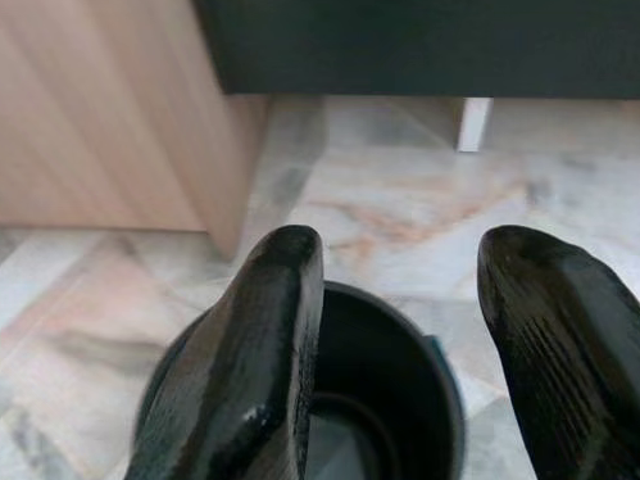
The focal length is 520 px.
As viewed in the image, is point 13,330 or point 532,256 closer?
point 532,256

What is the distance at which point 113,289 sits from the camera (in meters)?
0.839

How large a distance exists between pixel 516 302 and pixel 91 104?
1.914 feet

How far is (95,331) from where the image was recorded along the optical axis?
804 millimetres

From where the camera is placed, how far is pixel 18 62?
20.90 inches

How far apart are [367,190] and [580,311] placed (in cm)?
83.0

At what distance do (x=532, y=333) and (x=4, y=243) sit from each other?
1013 mm

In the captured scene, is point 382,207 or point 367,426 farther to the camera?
point 382,207

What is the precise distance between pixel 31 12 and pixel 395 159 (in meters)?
0.592

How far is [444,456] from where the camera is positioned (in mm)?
443

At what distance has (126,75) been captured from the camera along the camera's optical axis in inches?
20.73

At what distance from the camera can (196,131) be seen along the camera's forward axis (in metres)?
0.656

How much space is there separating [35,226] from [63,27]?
1.458 ft

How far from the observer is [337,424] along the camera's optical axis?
0.663m

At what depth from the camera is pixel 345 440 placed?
64.9cm

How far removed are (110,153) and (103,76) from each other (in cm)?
12.6

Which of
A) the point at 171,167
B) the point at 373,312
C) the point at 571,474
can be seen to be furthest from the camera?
the point at 171,167

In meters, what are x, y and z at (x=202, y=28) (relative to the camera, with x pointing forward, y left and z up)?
(0.652, 0.147, 0.263)

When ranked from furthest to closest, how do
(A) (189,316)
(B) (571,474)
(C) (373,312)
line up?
(A) (189,316) > (C) (373,312) > (B) (571,474)

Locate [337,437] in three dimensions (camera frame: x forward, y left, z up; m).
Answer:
(0.653, -0.022, -0.250)

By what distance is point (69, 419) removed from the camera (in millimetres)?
734

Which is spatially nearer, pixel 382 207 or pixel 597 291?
pixel 597 291

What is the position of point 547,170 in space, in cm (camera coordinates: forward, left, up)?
(87.6, -38.5, 11.9)
